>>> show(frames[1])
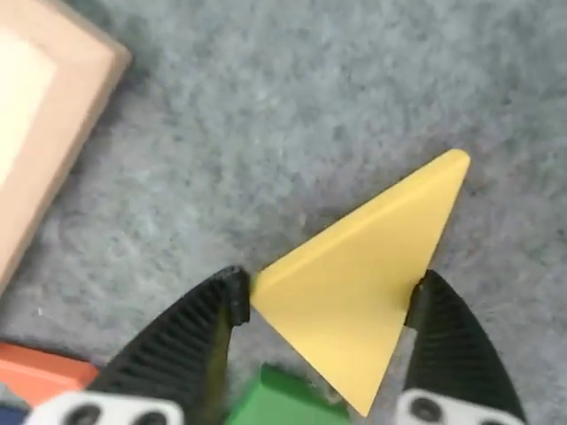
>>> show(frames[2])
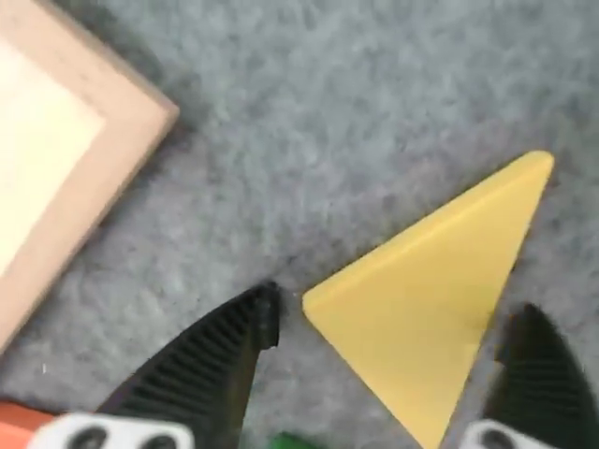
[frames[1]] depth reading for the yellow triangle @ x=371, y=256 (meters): 0.112
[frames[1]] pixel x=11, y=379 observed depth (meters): 0.135
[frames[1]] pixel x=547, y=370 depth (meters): 0.143
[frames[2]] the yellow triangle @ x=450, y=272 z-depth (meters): 0.111
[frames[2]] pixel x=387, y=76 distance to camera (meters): 0.094
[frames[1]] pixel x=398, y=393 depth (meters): 0.146
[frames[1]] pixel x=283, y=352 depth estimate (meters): 0.141
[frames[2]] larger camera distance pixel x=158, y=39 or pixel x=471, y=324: pixel x=471, y=324
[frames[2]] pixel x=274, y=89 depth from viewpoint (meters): 0.094
